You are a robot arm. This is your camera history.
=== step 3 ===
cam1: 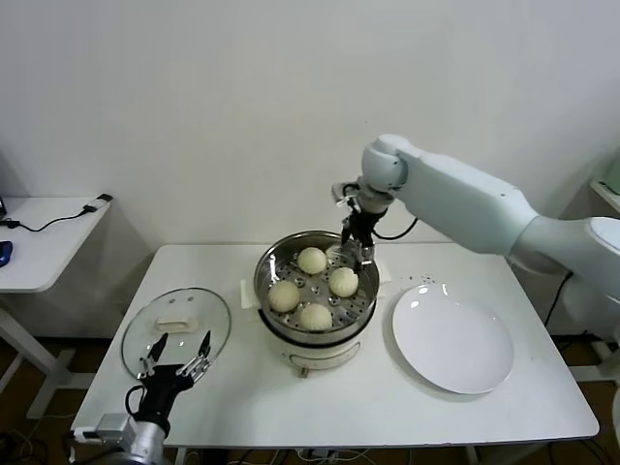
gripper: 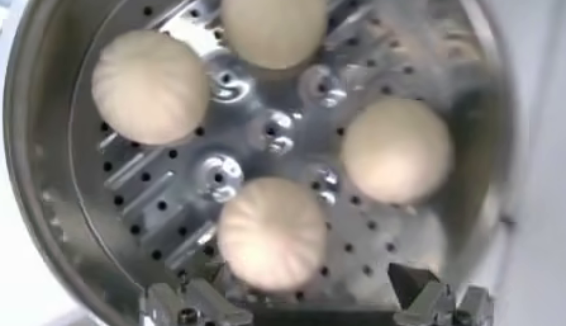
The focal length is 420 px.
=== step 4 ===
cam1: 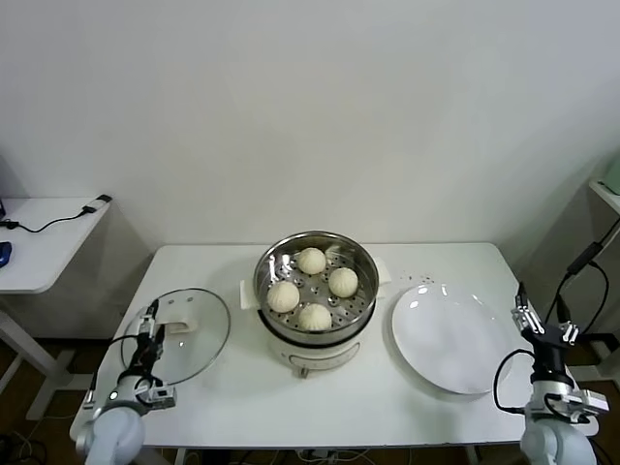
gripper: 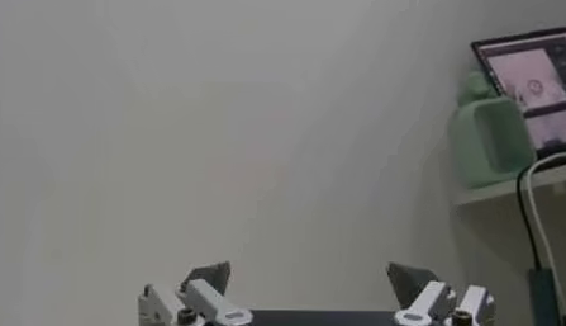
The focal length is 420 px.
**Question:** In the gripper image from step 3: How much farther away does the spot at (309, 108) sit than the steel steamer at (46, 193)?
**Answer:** 0.069 m farther.

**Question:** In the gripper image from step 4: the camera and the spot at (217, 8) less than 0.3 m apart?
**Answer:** No.

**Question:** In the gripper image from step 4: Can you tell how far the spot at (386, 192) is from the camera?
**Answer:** Looks like 0.666 m.

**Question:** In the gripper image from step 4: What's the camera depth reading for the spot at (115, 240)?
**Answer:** I'd say 0.570 m.

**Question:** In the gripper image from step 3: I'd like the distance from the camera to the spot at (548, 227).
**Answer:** Approximately 0.481 m.

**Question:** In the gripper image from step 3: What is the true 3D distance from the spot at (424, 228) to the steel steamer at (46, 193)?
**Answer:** That's roughly 0.246 m.

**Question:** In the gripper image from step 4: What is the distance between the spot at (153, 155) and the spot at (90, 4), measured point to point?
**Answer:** 0.261 m or so.

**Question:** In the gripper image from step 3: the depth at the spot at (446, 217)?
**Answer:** 0.276 m or so.

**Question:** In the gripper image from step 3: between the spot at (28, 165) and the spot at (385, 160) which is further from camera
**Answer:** The spot at (385, 160) is the more distant one.

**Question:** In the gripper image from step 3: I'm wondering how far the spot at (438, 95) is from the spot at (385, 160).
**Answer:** Around 0.078 m.

